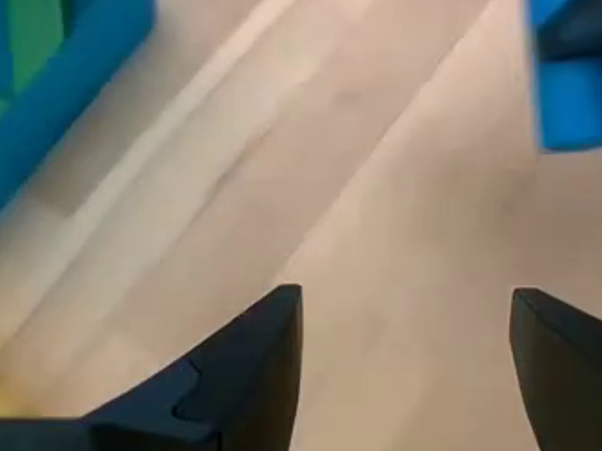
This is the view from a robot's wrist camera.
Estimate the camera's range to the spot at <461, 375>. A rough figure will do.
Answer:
292 mm
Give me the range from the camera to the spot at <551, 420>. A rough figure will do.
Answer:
86 mm
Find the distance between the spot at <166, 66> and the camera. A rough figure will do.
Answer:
298 mm
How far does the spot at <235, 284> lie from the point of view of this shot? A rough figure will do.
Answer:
290 mm
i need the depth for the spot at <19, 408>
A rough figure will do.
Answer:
277 mm
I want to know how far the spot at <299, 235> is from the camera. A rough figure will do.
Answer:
294 mm
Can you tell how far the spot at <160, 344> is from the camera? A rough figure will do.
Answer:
284 mm
